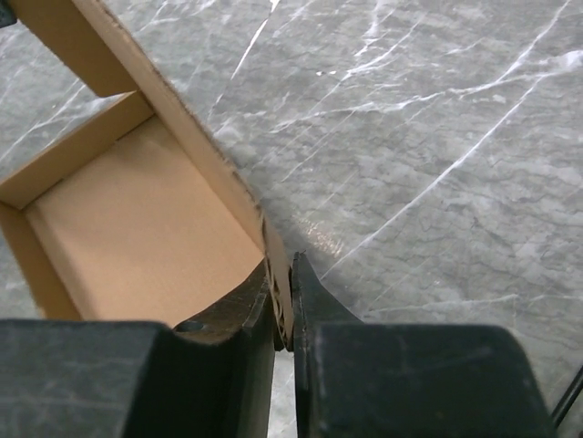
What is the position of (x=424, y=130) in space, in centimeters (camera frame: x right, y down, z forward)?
(8.9, -6.1, 25.2)

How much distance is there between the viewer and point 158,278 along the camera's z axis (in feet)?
0.846

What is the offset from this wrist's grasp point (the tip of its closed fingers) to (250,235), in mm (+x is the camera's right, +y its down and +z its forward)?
(-28, -5, 101)

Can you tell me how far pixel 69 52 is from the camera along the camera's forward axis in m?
0.214

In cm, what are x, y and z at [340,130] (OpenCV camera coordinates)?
(3.1, -6.4, 26.6)

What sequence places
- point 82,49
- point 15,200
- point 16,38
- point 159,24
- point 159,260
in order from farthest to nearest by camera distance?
point 16,38 > point 159,24 > point 15,200 > point 159,260 > point 82,49

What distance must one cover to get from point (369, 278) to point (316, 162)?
91 millimetres

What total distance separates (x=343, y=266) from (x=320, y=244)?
23 millimetres

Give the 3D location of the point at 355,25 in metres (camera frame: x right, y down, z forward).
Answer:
(0.046, -0.154, 0.287)

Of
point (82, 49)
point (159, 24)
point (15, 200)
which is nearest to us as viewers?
point (82, 49)

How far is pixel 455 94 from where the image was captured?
0.255m

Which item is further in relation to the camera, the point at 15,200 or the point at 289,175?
the point at 15,200

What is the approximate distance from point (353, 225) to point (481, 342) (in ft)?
0.703

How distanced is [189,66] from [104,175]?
0.119 metres

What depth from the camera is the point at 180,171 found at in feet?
0.907

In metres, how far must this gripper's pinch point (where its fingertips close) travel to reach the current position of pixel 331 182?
0.120

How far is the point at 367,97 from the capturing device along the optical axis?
0.269 meters

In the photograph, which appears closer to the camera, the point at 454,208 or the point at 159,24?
the point at 454,208

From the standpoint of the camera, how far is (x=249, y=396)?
0.241 feet

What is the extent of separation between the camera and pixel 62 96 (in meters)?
0.336

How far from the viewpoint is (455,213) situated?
0.767 ft

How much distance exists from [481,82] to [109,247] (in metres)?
0.299

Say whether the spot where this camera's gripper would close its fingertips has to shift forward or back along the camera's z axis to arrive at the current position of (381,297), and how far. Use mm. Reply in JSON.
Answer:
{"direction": "forward", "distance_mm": 81}

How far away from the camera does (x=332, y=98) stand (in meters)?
0.275

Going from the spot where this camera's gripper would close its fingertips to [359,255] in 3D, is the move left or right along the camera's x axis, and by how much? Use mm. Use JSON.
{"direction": "right", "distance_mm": 46}

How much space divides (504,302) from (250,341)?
19.6 centimetres
